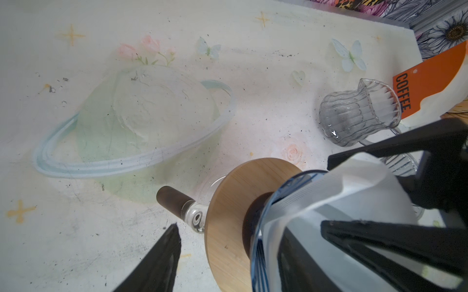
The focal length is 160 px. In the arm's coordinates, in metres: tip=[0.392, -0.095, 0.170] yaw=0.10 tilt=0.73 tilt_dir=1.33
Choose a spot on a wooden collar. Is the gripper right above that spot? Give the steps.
Wooden collar: pixel (228, 202)
Spot straight below the gripper: (213, 220)
Offset right in the image ≈ 0.012 m
Offset up in the image ≈ 0.013 m
Image right, in the arm's axes = (cos(yaw), sin(yaw)) = (cos(0.10), sin(0.10)) = (0.995, 0.100)
Image up, in the arm's axes = (-sin(yaw), cos(yaw)) = (-0.100, 0.995)
Move = offset right · image right + offset up · image up = 0.012 · (0.995, 0.100) + 0.013 · (-0.100, 0.995) = (0.011, 0.014) m
Goal = tip + move = (0.392, -0.095) + (0.011, 0.014) = (0.403, -0.081) m
Length of the move = √(0.011² + 0.014²) = 0.018 m
Lined up (within 0.02 m)? 0.018 < 0.02, so yes
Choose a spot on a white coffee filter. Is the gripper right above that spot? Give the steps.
White coffee filter: pixel (355, 182)
Spot straight below the gripper: (213, 220)
Offset right in the image ≈ 0.057 m
Offset up in the image ≈ 0.028 m
Image right, in the arm's axes = (cos(yaw), sin(yaw)) = (cos(0.10), sin(0.10)) = (0.995, 0.100)
Image up, in the arm's axes = (-sin(yaw), cos(yaw)) = (-0.100, 0.995)
Move = offset right · image right + offset up · image up = 0.057 · (0.995, 0.100) + 0.028 · (-0.100, 0.995) = (0.054, 0.034) m
Goal = tip + move = (0.392, -0.095) + (0.054, 0.034) = (0.446, -0.061) m
Length of the move = √(0.054² + 0.034²) = 0.064 m
Lined up (within 0.02 m)? 0.064 ≥ 0.02, so no
